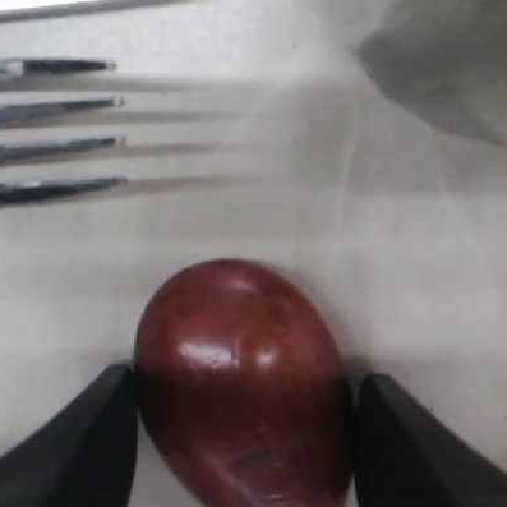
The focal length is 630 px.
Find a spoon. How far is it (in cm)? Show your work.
Pixel: (247, 405)
Edges: (146, 424), (350, 424)
Size in pixels = 350 - 146 = 204 px
Actual size ~ 3.8 cm
Distance = focal length * actual size / size in pixels = 630 * 3.8 / 204 = 11.7 cm
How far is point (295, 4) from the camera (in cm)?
10.4
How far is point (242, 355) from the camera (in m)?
0.11
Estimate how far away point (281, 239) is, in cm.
11.4
